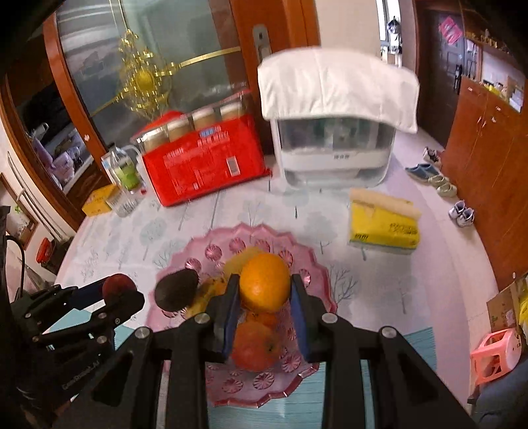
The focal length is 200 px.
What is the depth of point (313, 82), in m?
0.253
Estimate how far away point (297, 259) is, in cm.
29.4
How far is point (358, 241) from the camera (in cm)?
32.9
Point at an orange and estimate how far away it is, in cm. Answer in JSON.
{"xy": [264, 277], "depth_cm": 10.5}
